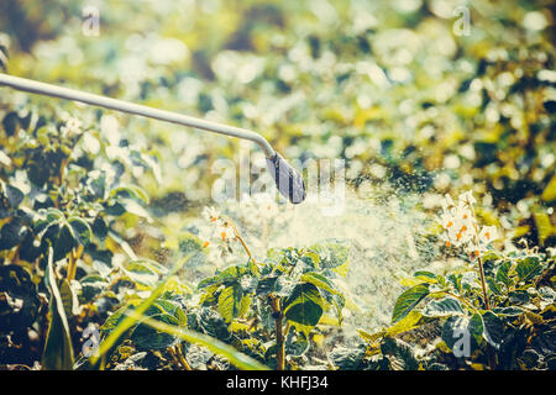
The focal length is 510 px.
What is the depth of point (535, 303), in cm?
52.8
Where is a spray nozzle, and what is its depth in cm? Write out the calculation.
Pixel: (287, 179)
Opposite edges: (272, 157), (302, 200)
Apparent size = sqrt((302 - 272)^2 + (200 - 157)^2) = 52 px
Physical size: about 5.8 cm
Distance from the camera = focal length * physical size / apparent size = 510 * 5.8 / 52 = 56.9 cm
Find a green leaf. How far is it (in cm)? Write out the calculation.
Pixel: (209, 345)
Opposite edges: (134, 312), (267, 369)
Apparent size = sqrt((267 - 134)^2 + (369 - 312)^2) = 145 px
Physical size: about 11.7 cm
Distance from the camera = focal length * physical size / apparent size = 510 * 11.7 / 145 = 41.2 cm
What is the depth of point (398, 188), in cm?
74.1
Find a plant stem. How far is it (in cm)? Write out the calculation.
Pixel: (480, 259)
Opposite edges: (470, 204), (487, 309)
Apparent size = sqrt((487 - 470)^2 + (309 - 204)^2) = 106 px
Physical size: about 10.4 cm
Distance from the camera = focal length * physical size / apparent size = 510 * 10.4 / 106 = 50.0 cm
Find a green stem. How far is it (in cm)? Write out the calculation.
Pixel: (278, 332)
Opposite edges: (276, 296), (282, 369)
Apparent size = sqrt((282 - 276)^2 + (369 - 296)^2) = 73 px
Physical size: about 7.4 cm
Distance from the camera = focal length * physical size / apparent size = 510 * 7.4 / 73 = 51.7 cm
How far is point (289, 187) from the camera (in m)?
0.565
